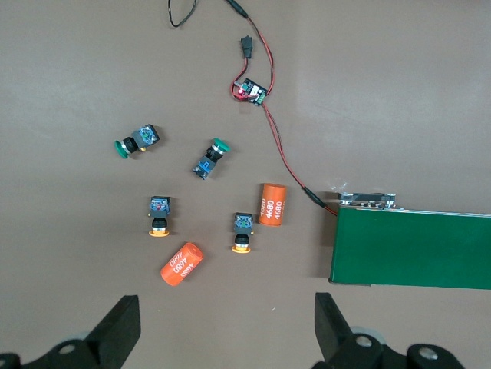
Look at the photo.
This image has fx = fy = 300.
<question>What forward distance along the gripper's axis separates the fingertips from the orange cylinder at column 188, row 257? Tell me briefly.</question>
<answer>41.7cm ahead.</answer>
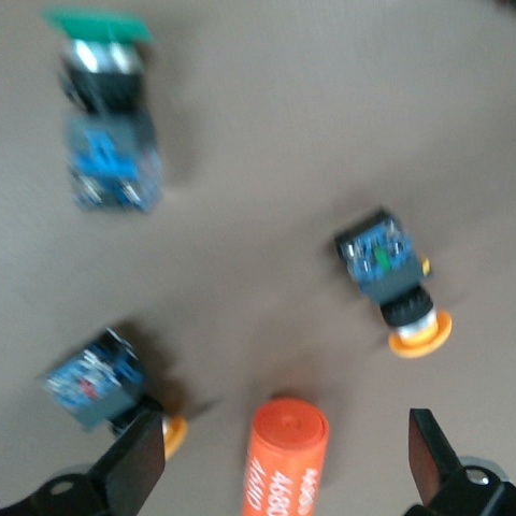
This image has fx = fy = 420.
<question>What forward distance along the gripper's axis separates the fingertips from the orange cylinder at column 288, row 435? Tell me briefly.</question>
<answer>7.4cm ahead.</answer>
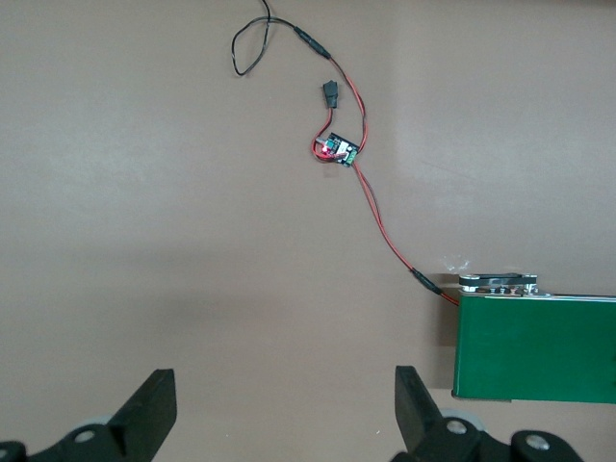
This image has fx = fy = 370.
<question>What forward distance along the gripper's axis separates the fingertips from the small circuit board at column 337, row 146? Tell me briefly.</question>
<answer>41.3cm ahead.</answer>
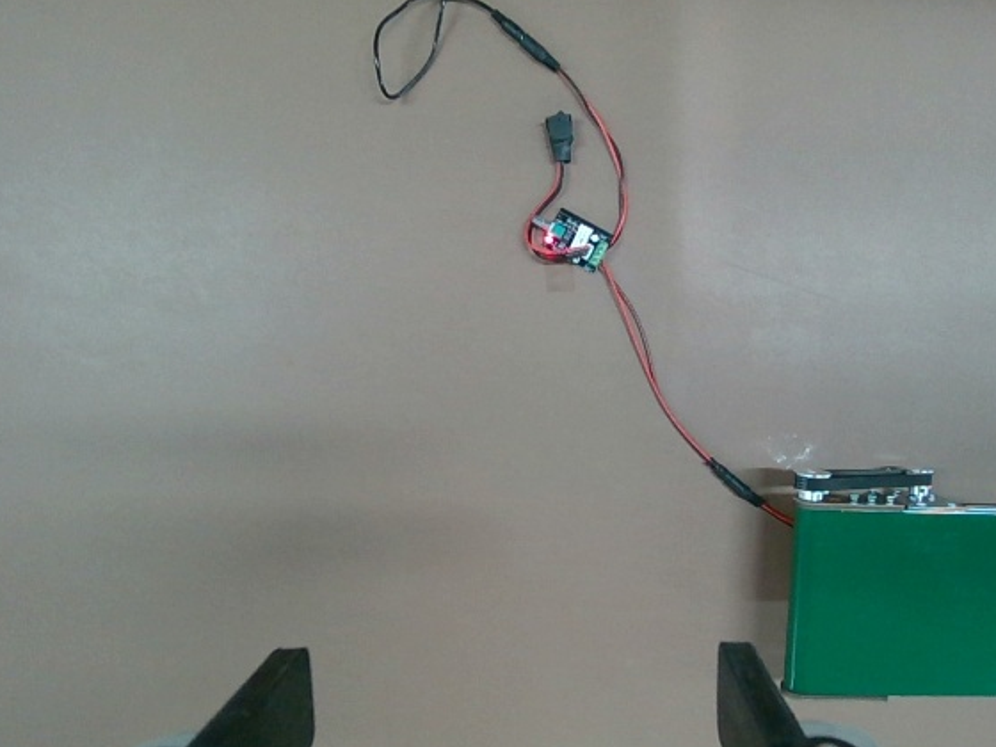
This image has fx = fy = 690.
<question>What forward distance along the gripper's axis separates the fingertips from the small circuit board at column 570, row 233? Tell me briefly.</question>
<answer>41.1cm ahead.</answer>
